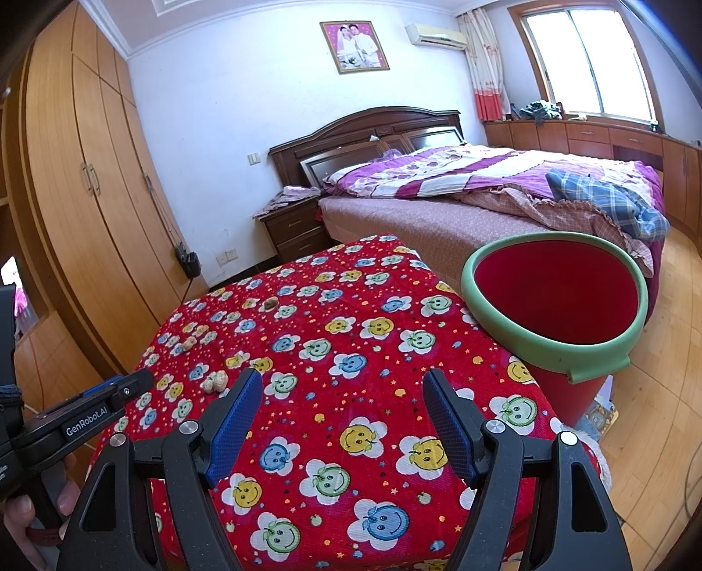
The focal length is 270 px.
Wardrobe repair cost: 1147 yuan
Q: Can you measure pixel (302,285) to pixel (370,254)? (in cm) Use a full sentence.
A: The direct distance between pixel (302,285) and pixel (370,254) works out to 13.5 centimeters.
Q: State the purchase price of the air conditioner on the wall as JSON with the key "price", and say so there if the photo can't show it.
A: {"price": "can't tell from the photo"}
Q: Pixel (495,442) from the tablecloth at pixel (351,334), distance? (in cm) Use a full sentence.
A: In the real scene, pixel (495,442) and the tablecloth at pixel (351,334) are separated by 24.6 centimeters, point to point.
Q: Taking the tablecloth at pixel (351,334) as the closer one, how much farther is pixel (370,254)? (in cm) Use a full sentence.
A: The range offset of pixel (370,254) beyond the tablecloth at pixel (351,334) is 18.4 centimeters.
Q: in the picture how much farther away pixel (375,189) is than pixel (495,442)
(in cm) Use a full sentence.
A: The difference in camera distance, pixel (375,189) minus pixel (495,442), is 142.1 centimeters.
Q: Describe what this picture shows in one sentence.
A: A gripper reaches over a red cloth with smiley-faced flowers, on which a few small brown items lie, in a bedroom with a bed, wooden wardrobes and a bin with a green rim.
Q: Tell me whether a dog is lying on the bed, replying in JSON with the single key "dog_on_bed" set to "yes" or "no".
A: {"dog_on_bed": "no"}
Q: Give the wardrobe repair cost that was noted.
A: 1147 yuan
